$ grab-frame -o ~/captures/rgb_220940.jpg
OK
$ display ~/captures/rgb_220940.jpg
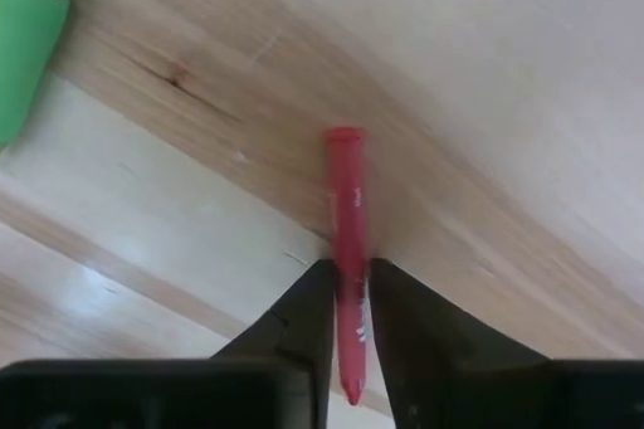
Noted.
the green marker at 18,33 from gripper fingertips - 9.0 centimetres
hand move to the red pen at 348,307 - 0.1 centimetres to the left; 0.9 centimetres down; 0.2 centimetres back
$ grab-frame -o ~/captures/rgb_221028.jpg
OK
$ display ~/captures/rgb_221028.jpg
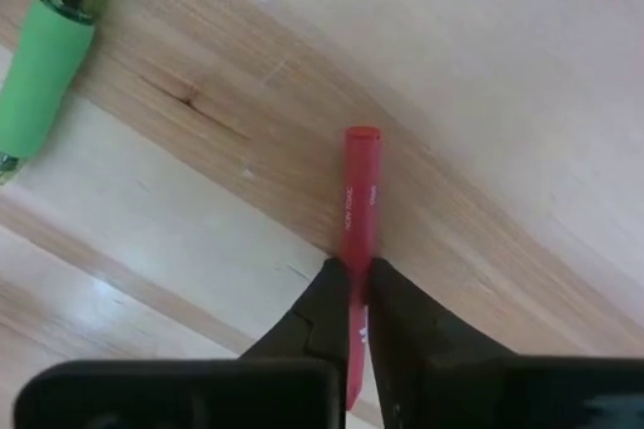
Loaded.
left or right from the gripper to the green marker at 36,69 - Left
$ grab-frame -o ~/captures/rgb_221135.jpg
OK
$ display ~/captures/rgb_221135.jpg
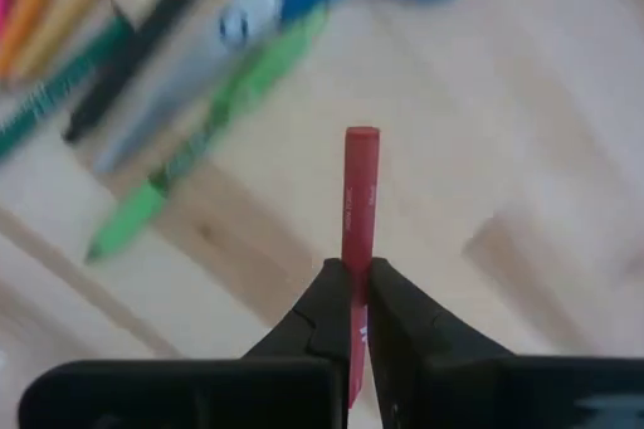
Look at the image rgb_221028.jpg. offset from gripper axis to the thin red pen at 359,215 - 0.1 centimetres to the right; 1.8 centimetres up
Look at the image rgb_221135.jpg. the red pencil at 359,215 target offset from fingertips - 0.1 centimetres to the right; 1.9 centimetres up; 0.5 centimetres back
